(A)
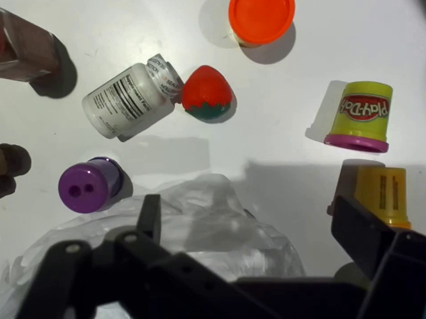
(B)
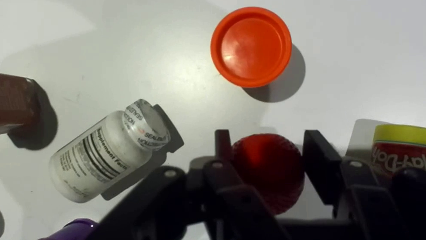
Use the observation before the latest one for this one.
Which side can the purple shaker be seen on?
left
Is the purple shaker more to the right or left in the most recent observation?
left
